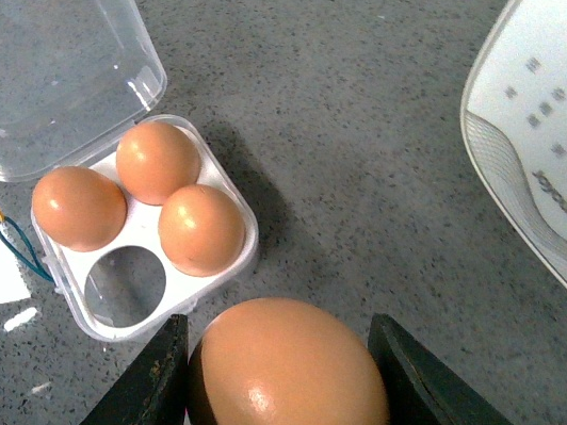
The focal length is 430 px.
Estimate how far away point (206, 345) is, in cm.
9.2
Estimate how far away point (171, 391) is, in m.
0.08
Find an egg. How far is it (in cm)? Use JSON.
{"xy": [288, 396], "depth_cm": 7.8}
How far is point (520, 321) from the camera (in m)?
0.21
